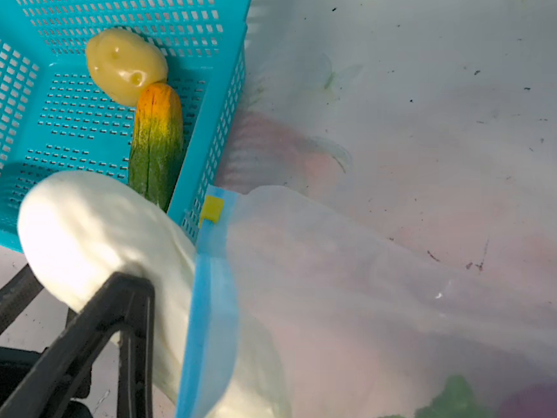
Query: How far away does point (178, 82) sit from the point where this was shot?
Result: about 0.465 meters
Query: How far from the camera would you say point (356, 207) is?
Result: about 0.384 meters
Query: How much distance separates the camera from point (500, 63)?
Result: about 0.396 meters
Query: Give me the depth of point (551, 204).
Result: about 0.357 meters
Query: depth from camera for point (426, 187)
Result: about 0.377 meters
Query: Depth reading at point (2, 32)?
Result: about 0.466 meters
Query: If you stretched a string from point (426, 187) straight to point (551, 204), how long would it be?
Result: about 0.074 meters
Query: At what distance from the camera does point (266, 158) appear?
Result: about 0.416 meters
